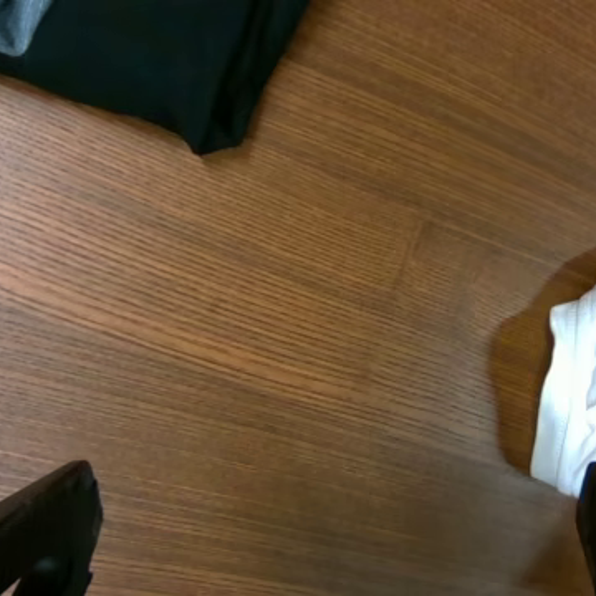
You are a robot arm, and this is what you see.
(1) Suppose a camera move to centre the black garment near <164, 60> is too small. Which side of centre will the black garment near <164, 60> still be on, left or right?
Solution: left
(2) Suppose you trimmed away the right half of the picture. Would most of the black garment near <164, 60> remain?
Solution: yes
